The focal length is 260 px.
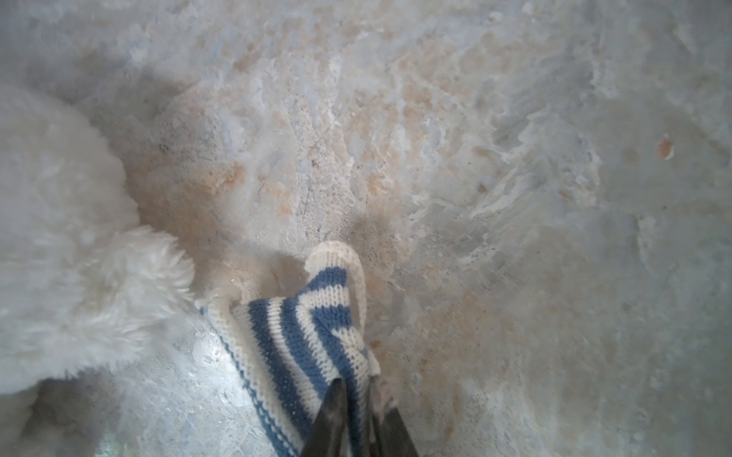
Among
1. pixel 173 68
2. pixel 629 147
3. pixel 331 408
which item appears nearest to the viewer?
pixel 331 408

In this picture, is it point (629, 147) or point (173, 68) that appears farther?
point (173, 68)

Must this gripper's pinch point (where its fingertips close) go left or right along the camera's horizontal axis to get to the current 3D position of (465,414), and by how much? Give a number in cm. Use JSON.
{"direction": "right", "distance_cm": 5.9}

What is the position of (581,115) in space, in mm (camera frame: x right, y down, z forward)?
(115, -61, 129)

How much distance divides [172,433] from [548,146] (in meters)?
0.250

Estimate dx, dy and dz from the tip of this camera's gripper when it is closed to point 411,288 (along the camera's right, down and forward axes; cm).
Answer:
(3.2, -2.9, 4.1)

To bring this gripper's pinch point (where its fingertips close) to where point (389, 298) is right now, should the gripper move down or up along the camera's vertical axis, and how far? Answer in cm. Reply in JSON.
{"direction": "up", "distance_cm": 2.4}

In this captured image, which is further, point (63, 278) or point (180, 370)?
point (180, 370)

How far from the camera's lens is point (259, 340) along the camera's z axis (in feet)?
0.339

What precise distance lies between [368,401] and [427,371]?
61mm

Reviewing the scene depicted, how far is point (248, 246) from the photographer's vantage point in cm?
14.4

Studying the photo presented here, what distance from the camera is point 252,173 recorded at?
144 mm

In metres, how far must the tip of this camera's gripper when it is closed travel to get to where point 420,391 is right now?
0.058

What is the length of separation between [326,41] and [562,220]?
0.152m

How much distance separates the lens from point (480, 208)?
13.3 centimetres

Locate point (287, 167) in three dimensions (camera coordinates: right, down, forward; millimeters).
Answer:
(-36, -40, 142)

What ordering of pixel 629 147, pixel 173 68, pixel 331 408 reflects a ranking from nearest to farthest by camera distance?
1. pixel 331 408
2. pixel 629 147
3. pixel 173 68

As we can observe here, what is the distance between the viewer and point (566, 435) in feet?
0.418

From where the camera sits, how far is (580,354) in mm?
127

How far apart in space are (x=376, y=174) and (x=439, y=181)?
0.033 meters

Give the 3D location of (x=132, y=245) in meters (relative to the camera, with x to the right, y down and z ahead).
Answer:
(-0.095, 0.000, 0.111)

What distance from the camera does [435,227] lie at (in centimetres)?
13.4

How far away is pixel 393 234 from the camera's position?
0.448 feet

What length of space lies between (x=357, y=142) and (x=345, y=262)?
0.214 feet

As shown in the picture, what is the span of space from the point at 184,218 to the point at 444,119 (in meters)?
0.152

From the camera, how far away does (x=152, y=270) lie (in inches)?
4.45
